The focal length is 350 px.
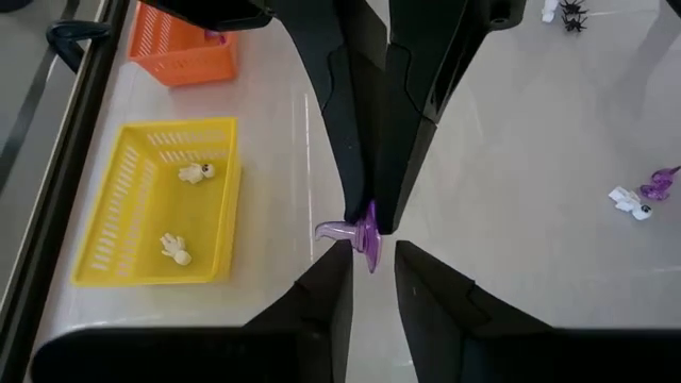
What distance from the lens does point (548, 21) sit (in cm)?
43.3

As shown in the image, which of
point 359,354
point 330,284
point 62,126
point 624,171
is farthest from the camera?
point 62,126

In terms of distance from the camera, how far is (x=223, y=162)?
14.02 inches

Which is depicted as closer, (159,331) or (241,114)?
(159,331)

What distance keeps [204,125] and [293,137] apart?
92 mm

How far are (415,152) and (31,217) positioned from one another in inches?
16.23

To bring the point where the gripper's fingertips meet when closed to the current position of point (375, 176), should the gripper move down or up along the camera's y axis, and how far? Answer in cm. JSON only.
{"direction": "up", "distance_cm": 2.5}

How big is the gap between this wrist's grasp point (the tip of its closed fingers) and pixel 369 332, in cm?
19.8

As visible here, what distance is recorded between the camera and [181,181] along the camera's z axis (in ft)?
1.153

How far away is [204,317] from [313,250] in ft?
0.358

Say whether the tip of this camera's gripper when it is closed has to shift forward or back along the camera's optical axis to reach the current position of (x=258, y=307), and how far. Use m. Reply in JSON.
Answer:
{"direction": "forward", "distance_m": 0.188}

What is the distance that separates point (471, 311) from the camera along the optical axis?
63mm

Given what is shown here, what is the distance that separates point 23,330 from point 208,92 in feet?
0.945

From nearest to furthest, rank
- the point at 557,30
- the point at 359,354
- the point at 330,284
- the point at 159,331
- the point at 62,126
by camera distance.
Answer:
the point at 159,331
the point at 330,284
the point at 359,354
the point at 62,126
the point at 557,30

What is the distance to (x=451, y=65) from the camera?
0.096 m

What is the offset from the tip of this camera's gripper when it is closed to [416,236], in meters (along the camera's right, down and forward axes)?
(0.057, 0.019, 0.208)

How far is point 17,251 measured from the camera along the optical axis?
33.7 cm

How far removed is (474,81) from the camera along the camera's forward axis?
0.395 metres

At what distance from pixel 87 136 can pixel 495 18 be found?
44.0 centimetres

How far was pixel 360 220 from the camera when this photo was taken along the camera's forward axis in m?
0.107

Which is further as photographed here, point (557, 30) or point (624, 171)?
point (557, 30)

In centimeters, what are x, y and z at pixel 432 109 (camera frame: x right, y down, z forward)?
(2.4, -2.4, 9.4)

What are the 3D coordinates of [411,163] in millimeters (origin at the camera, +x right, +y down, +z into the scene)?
(19, -9, 96)

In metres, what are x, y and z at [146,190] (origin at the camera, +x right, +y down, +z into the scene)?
(-0.194, -0.004, 0.338)

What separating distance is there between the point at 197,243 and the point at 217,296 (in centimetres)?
5.4

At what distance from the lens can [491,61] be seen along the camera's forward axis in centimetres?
40.7

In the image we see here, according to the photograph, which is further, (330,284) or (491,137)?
(491,137)
